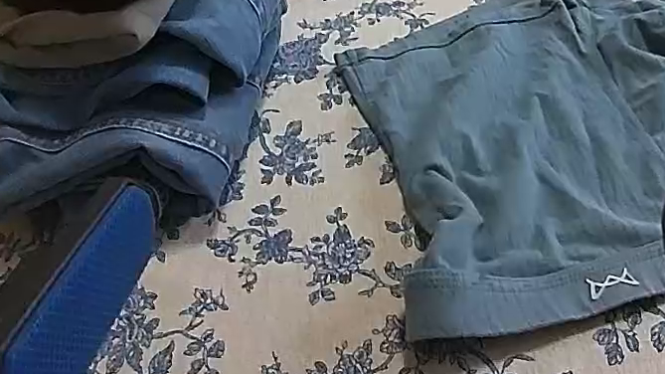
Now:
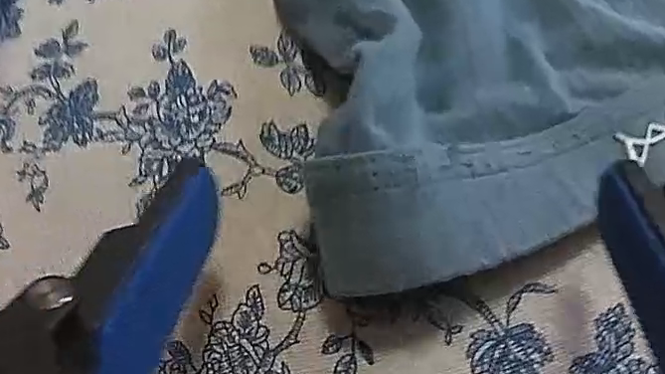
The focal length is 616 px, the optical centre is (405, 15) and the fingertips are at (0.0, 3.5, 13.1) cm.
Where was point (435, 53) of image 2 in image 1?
[490, 230]
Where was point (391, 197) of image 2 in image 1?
[443, 292]
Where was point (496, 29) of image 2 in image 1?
[529, 219]
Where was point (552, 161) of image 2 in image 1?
[542, 291]
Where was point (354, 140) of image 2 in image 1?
[428, 264]
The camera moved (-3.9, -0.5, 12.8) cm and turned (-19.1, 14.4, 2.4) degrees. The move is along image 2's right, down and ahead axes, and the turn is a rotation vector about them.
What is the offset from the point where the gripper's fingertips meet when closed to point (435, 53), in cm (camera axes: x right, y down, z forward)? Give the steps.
Match in image 1: (490, 230)
Lens distortion: too large to triangulate
Depth ≈ 16.7 cm
Right of the camera = (x - centre x) × depth / focal length = (435 - 405) × 16.7 / 616 = 0.8 cm
Down from the camera = (y - centre y) × depth / focal length = (53 - 15) × 16.7 / 616 = 1.0 cm
Offset = (right, down, depth) - fingertips = (0.8, 1.0, 16.7) - (0.0, 3.5, 13.1) = (0.8, -2.5, 3.6) cm
Would closing now pinch that exact spot? no
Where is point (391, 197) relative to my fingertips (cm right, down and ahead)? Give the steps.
Match in image 1: (443, 292)
Lens distortion: too large to triangulate
Depth ≈ 12.8 cm
Right of the camera = (x - centre x) × depth / focal length = (391 - 405) × 12.8 / 616 = -0.3 cm
Down from the camera = (y - centre y) × depth / focal length = (197 - 15) × 12.8 / 616 = 3.8 cm
Offset = (right, down, depth) - fingertips = (-0.3, 3.8, 12.8) - (0.0, 3.5, 13.1) = (-0.3, 0.3, -0.3) cm
Would closing now pinch that exact spot? yes
